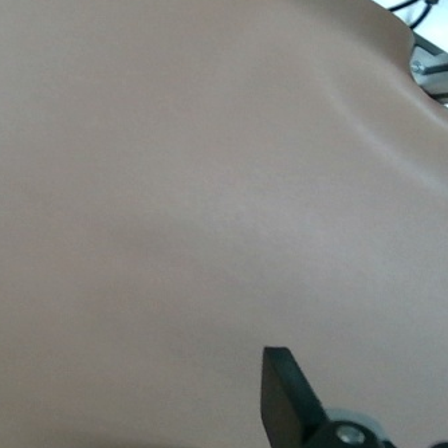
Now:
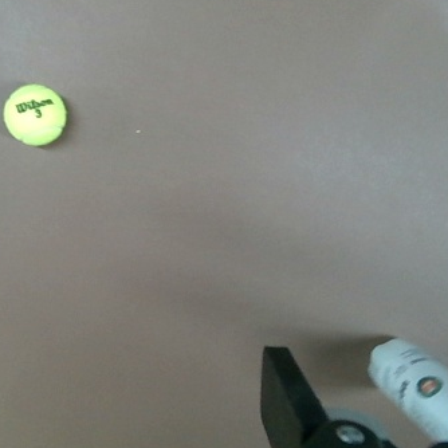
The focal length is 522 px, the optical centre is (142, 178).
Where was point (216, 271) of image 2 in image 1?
out of view
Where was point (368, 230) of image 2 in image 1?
[193, 314]
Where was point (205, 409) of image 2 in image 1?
out of view
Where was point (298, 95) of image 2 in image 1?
[114, 133]
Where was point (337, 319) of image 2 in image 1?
[144, 427]
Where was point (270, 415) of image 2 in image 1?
on the gripper
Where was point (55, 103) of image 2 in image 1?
out of view
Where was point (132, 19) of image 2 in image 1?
out of view
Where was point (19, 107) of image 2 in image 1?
out of view
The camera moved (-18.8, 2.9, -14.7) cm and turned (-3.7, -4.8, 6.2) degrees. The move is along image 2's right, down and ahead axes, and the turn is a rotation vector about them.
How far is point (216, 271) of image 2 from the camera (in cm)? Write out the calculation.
Match in image 1: out of view, so can't triangulate
Estimated depth ~ 67.2 cm
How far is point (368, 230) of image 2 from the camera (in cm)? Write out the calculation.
Match in image 1: (193, 314)
Lens distortion: small
Corrected for the turn = (193, 314) rotated by (3.7, 4.8, -6.2) degrees = (249, 271)
Disparity in x = 249 - 368 = -119 px
Pixels from centre = 249 - 142 = 107 px
Depth = (focal length * move right - pixels from centre * move ahead) / disparity = (522 * (-18.8) - 107 * (-14.7)) / (-119) = (-9813.6 - (-1572.9)) / (-119) = -8240.7 / (-119) = 69.2 cm
